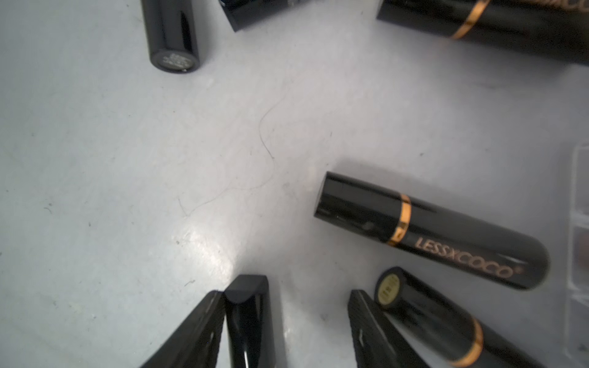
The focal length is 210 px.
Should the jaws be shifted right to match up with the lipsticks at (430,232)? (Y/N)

Y

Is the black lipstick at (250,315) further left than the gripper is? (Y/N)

Y

